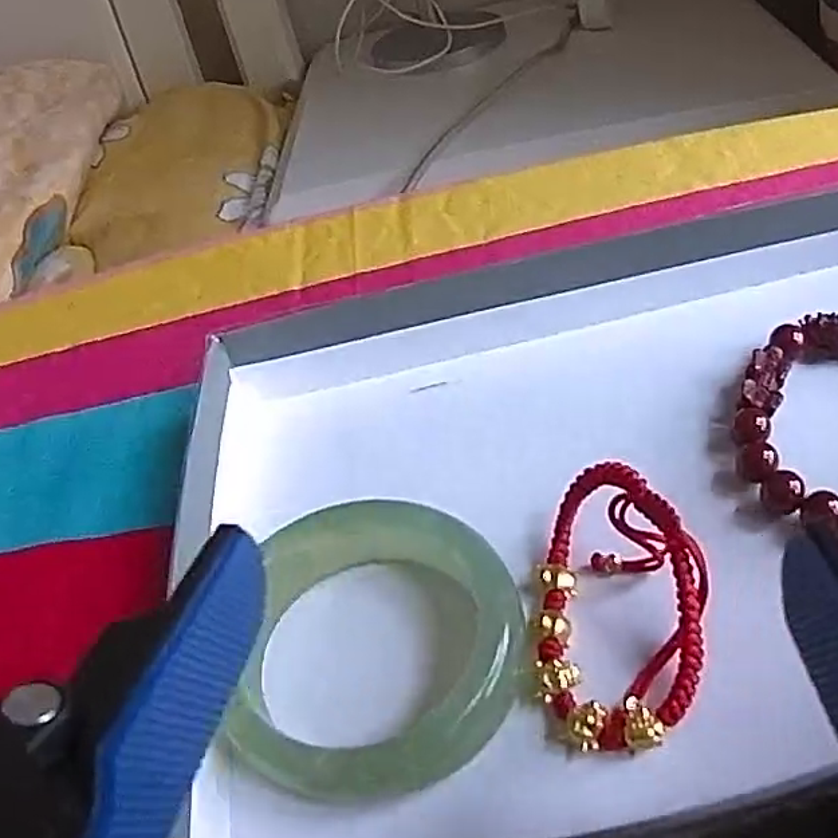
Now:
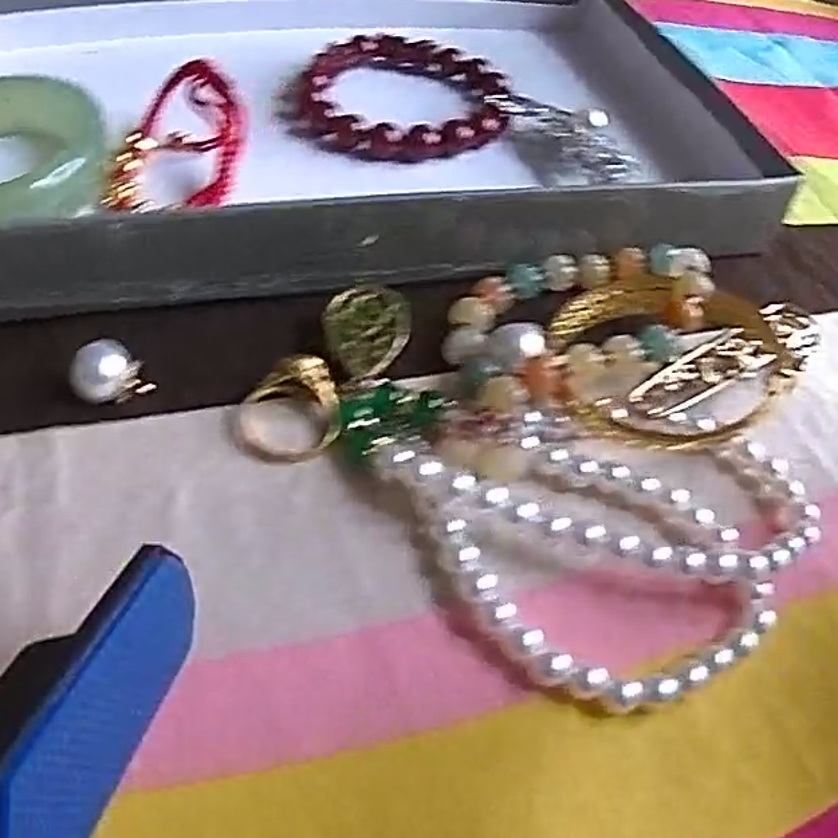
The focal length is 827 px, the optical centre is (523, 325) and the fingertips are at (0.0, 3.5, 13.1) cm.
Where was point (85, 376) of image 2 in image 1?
out of view
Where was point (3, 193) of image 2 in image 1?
[414, 742]
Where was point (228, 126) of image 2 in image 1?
[681, 571]
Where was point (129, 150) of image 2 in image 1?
[550, 600]
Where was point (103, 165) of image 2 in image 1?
[527, 639]
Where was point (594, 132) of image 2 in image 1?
out of view
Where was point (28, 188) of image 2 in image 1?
[448, 727]
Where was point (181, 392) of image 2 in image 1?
out of view
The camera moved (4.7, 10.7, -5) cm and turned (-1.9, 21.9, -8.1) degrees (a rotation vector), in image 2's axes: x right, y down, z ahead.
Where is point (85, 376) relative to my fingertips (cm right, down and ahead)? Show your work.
Same point in image 1: out of view, so can't triangulate
Depth by eye ≈ 16.5 cm
Right of the camera ≈ -9.7 cm
Down from the camera ≈ 1.1 cm
Offset = (right, down, depth) - fingertips = (-9.7, 1.1, 16.5) - (0.0, 3.5, 13.1) = (-9.7, -2.4, 3.4) cm
Would closing now pinch that exact spot? no
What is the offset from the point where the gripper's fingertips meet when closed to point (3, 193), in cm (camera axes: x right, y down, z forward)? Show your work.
Same point in image 1: (414, 742)
Lens distortion: too large to triangulate
Depth by eye ≈ 18.3 cm
Right of the camera ≈ -13.6 cm
Down from the camera ≈ -3.4 cm
Offset = (right, down, depth) - fingertips = (-13.6, -3.4, 18.3) - (0.0, 3.5, 13.1) = (-13.6, -6.9, 5.2) cm
Would closing now pinch that exact spot? no
